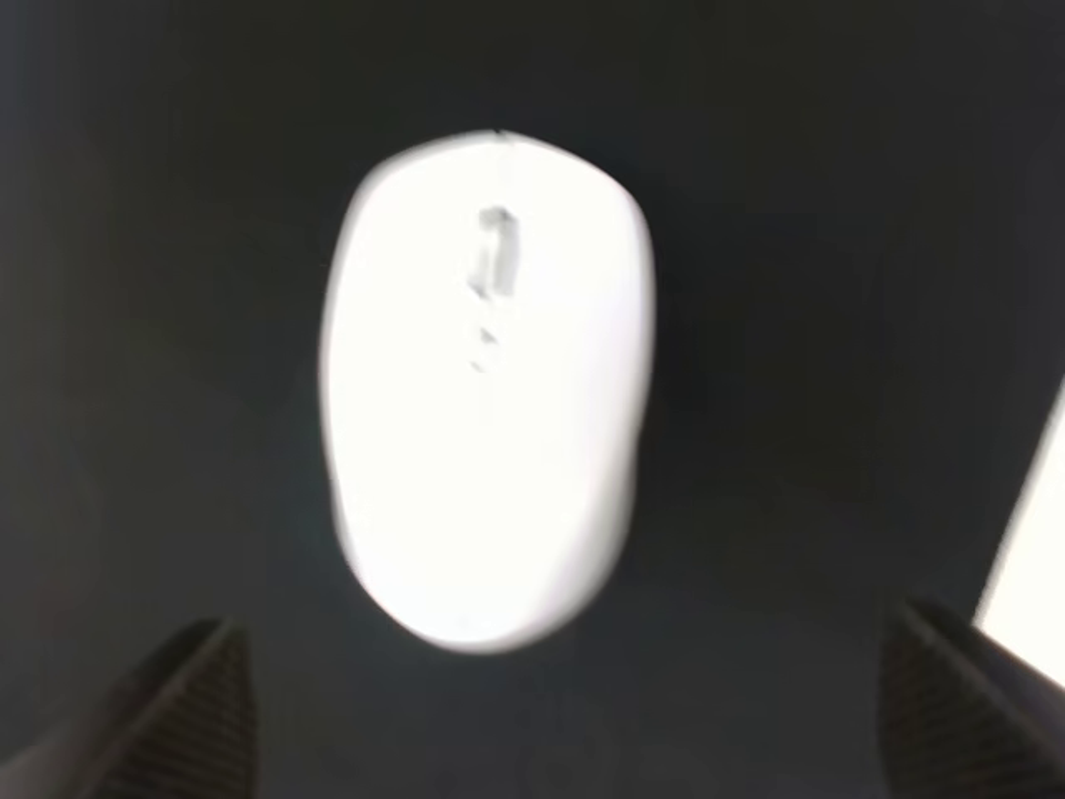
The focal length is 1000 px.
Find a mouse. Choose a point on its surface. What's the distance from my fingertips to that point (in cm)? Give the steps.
Where the fingertips would meet: pixel (568, 663), depth ≈ 12.0 cm
Mouse: pixel (486, 348), depth ≈ 20.4 cm
Forward = object depth − fingertip depth = 20.4 − 12.0 = 8.4 cm
Right of the fingertips ≈ -1.3 cm
Down from the fingertips ≈ -4.2 cm
Total distance = √(forward² + right² + down²) = √(8.4² + (-1.3)² + (-4.2)²) = 9.5 cm
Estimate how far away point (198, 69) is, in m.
0.208
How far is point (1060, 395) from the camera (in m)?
0.214
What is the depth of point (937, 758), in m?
0.103
